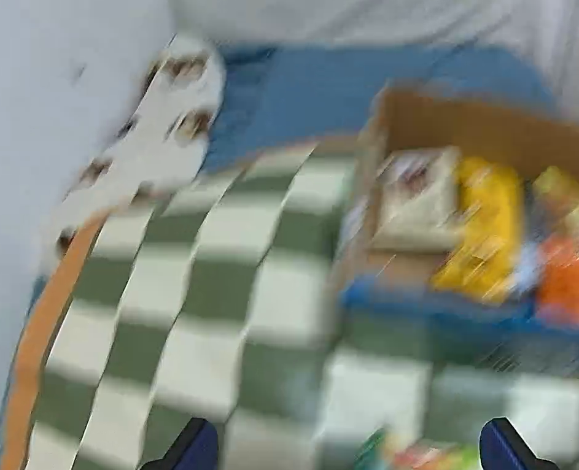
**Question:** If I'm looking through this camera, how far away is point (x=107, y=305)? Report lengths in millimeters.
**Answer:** It's 371 mm away.

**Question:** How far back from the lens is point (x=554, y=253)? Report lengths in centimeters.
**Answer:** It's about 28.2 cm away.

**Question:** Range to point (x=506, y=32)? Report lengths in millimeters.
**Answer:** I'd estimate 1250 mm.

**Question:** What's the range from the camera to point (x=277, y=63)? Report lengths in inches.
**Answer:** Point (x=277, y=63) sits about 55.7 in away.

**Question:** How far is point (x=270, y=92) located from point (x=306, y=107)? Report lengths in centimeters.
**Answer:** About 18.5 cm.

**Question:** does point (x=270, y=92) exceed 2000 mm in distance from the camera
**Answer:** no

